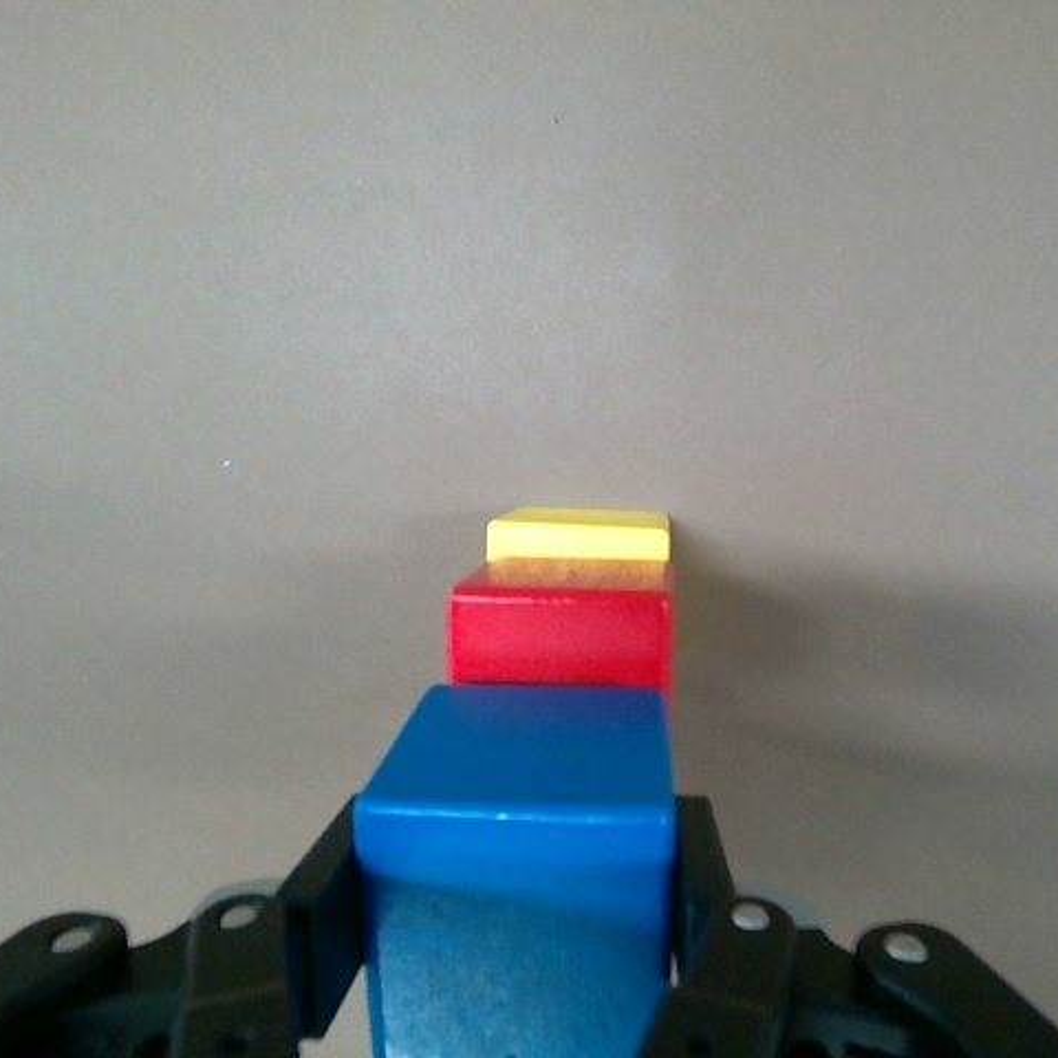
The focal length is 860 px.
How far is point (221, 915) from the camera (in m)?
0.115
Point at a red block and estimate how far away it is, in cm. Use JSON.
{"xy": [587, 622], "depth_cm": 18.0}
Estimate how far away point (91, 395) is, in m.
0.288
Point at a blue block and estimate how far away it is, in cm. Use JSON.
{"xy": [519, 816], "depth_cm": 13.3}
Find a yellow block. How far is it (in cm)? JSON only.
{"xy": [532, 530], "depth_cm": 23.0}
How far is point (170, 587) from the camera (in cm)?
29.3
